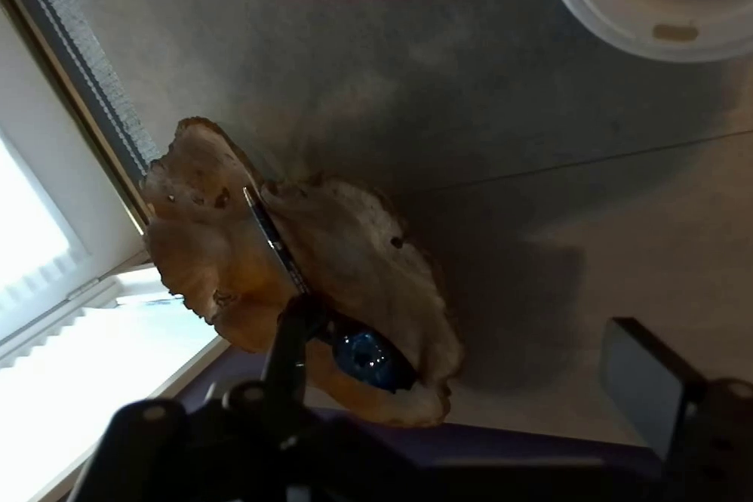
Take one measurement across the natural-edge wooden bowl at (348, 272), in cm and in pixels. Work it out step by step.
Physical size ≈ 28.4 cm
Edge pixels: (145, 177), (462, 357)
Size in the image = √((462 − 145)² + (357 − 177)²) = 365 px
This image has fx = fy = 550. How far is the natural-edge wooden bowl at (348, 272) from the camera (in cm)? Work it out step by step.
Depth = focal length × physical size / size in the image = 550 × 28.4 / 365 = 42.8 cm
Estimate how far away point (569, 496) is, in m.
0.088
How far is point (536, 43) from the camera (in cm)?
29.5
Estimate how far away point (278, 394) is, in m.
0.116
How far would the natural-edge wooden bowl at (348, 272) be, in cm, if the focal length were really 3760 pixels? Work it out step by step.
Depth = focal length × physical size / size in the image = 3760 × 28.4 / 365 = 292.6 cm
